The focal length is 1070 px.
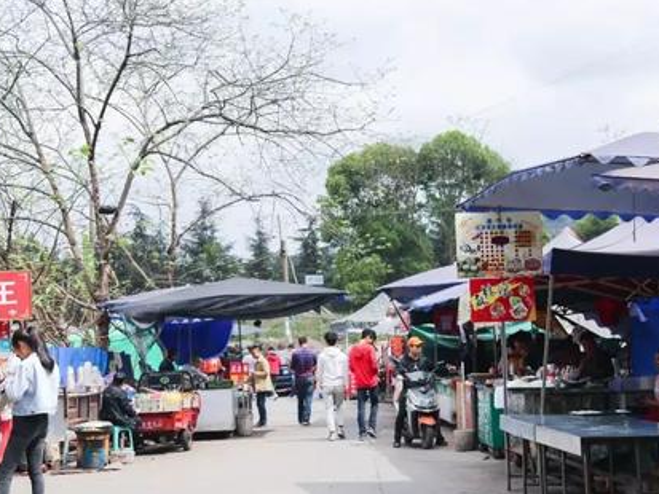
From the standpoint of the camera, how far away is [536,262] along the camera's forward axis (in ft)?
36.9

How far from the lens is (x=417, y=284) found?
19.5 metres

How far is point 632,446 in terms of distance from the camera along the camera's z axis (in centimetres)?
901

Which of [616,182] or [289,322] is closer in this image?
[616,182]

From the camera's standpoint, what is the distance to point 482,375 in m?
16.3

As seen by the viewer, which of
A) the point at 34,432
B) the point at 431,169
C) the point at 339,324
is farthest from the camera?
the point at 431,169

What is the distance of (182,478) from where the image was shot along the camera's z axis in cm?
1330

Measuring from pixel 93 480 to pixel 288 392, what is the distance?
74.0 ft

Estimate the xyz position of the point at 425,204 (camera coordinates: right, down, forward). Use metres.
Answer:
(5.04, -2.22, 56.23)

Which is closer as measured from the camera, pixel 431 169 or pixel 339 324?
pixel 339 324

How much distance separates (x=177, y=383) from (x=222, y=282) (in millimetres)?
2289

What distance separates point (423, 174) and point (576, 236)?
38.5 metres

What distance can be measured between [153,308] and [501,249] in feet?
28.2

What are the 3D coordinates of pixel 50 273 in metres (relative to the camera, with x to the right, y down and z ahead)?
(-5.50, 0.52, 20.91)

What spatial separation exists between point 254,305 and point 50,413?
9.57m

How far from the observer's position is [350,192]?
54.1 meters

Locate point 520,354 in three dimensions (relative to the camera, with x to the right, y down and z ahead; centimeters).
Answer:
(307, 173, 1713)

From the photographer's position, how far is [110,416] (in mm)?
15739

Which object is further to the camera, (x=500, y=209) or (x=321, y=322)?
(x=321, y=322)

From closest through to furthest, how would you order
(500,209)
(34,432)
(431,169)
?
(34,432)
(500,209)
(431,169)

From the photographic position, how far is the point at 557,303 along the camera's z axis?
51.8 ft

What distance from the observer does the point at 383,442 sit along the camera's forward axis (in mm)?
17651

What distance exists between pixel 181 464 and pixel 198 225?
836cm
